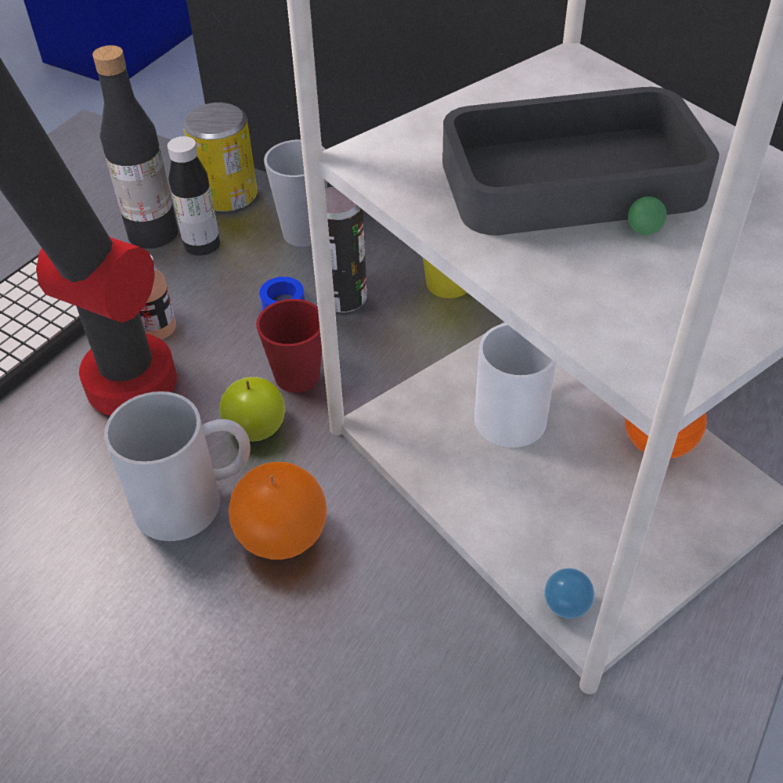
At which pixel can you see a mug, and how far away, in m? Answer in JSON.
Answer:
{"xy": [175, 480], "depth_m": 0.806}

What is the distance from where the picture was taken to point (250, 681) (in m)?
0.77

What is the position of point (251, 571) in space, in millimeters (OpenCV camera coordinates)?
(-121, 156, 842)

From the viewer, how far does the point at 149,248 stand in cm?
113.9

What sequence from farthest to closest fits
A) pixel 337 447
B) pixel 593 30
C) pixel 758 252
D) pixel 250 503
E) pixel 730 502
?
pixel 593 30 > pixel 337 447 > pixel 730 502 > pixel 250 503 > pixel 758 252

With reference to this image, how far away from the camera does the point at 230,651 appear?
2.596 ft

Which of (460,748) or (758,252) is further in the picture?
(460,748)

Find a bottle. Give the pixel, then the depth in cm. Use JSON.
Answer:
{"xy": [192, 198], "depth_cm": 106.9}

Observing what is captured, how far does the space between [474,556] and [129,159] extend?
1.872 feet

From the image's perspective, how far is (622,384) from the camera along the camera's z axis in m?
0.56

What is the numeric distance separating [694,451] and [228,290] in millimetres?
528

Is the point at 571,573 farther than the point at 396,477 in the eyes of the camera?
No

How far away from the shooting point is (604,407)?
37.15 inches

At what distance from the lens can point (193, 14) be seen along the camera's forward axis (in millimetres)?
1477

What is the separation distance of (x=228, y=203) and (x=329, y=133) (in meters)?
0.38

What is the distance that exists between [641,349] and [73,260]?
0.49 metres

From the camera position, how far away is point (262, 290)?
105.8 centimetres

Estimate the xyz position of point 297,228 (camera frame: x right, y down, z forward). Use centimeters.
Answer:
(-10.7, -18.7, 111.3)

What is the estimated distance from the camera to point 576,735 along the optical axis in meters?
0.74
